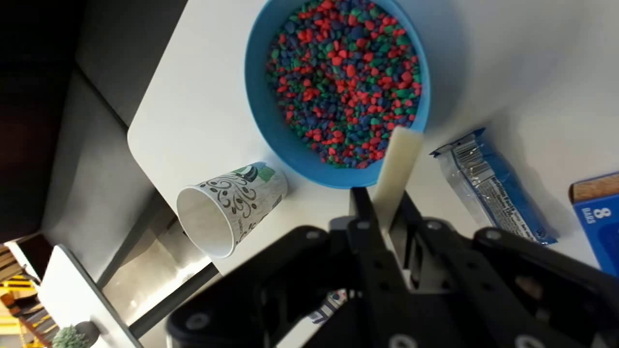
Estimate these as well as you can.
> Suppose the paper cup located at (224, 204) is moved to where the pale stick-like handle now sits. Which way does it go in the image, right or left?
right
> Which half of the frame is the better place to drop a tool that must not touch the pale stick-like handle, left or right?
left
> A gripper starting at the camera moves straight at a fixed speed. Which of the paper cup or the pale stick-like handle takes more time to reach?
the paper cup
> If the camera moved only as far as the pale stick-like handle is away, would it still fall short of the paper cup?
yes
